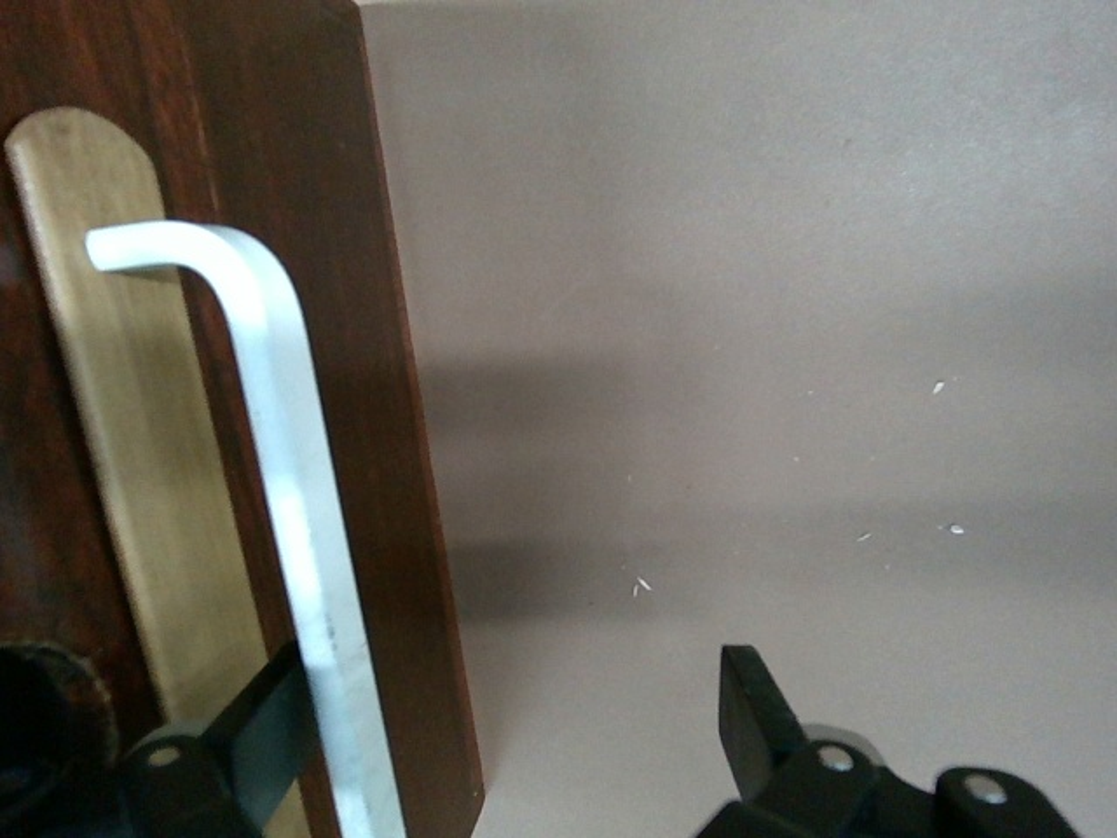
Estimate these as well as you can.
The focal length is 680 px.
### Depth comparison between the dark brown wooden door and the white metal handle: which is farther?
dark brown wooden door

